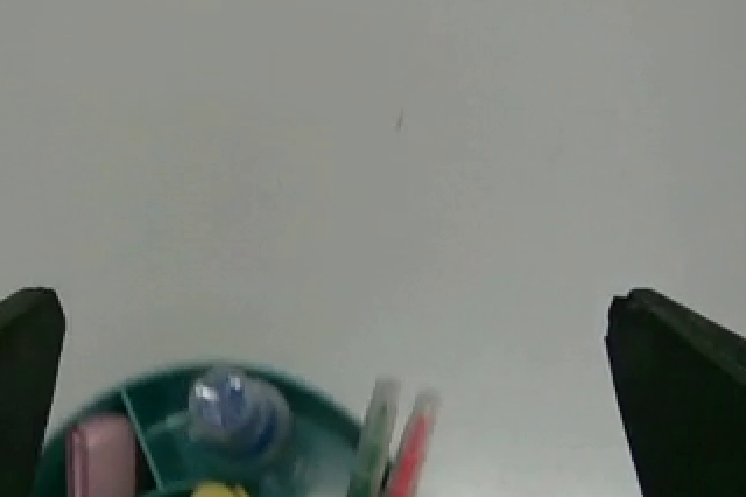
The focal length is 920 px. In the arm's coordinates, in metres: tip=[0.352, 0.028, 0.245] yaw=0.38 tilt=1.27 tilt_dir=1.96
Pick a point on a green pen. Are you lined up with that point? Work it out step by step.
Green pen: pixel (371, 456)
Where the gripper would land if lowered straight down: (365, 448)
Gap right in the picture ≈ 0.002 m
Gap up in the picture ≈ -0.003 m
Picture right, in the arm's axes = (cos(yaw), sin(yaw)) = (cos(0.38), sin(0.38)) = (0.929, 0.371)
Picture up, in the arm's axes = (-sin(yaw), cos(yaw)) = (-0.371, 0.929)
Move = gap right × picture right + gap up × picture up = 0.002 × (0.929, 0.371) + (-0.003) × (-0.371, 0.929) = (0.003, -0.002) m
Goal = tip + move = (0.352, 0.028) + (0.003, -0.002) = (0.355, 0.026) m
Length of the move = √(0.003² + (-0.002)²) = 0.004 m
Lined up (within 0.02 m)? 0.004 < 0.02, so yes
